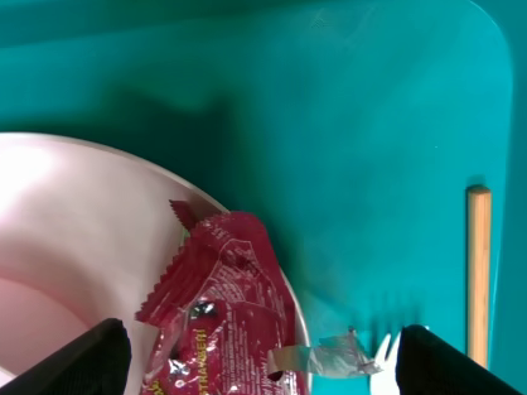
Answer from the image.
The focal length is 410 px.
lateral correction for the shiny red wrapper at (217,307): left
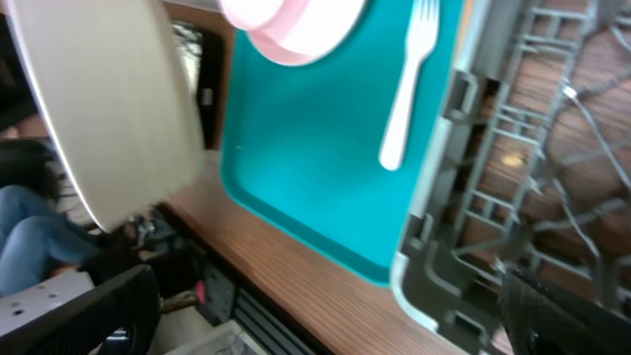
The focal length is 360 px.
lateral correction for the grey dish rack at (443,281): right
